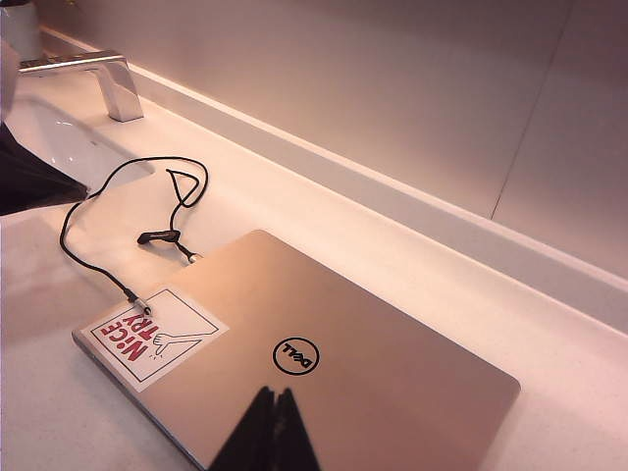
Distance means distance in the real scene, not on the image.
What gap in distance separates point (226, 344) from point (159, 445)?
91 millimetres

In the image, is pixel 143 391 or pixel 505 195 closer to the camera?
pixel 143 391

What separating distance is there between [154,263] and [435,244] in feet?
1.126

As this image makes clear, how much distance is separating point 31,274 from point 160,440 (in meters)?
0.249

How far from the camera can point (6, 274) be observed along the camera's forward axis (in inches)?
18.19

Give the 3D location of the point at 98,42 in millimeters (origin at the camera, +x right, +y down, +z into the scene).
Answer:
(-470, -407, 952)

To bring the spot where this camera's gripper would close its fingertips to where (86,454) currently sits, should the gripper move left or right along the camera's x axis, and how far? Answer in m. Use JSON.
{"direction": "left", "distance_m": 0.159}

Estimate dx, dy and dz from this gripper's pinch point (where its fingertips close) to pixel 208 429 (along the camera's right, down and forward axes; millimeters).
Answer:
(-72, 105, 230)

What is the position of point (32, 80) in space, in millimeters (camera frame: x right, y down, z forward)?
(-588, -314, 916)

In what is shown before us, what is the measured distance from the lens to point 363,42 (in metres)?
0.545

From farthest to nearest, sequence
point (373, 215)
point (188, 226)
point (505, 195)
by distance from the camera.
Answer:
point (373, 215), point (188, 226), point (505, 195)

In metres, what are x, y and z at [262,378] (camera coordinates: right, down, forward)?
(-0.047, 0.118, 0.365)

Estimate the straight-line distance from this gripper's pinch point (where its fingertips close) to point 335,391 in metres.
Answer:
0.282

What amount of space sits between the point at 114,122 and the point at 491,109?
2.067 feet

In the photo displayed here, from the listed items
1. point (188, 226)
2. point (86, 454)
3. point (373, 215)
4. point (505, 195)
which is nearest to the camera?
point (86, 454)

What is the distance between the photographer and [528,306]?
497 mm

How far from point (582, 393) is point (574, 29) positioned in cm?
33.0

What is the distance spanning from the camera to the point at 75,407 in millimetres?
350

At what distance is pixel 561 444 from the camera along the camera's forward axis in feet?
1.193

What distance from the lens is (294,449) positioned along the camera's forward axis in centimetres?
7.9

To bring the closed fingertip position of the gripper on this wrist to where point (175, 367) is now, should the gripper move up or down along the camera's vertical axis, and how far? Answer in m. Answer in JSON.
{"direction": "down", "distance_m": 0.072}

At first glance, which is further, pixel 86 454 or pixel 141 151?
pixel 141 151

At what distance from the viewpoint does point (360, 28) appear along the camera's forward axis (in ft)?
1.772

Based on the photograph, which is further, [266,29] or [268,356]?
[266,29]

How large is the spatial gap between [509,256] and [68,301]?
1.568ft

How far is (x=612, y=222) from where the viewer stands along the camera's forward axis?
45.3cm

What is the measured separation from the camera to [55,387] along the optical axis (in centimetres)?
36.3
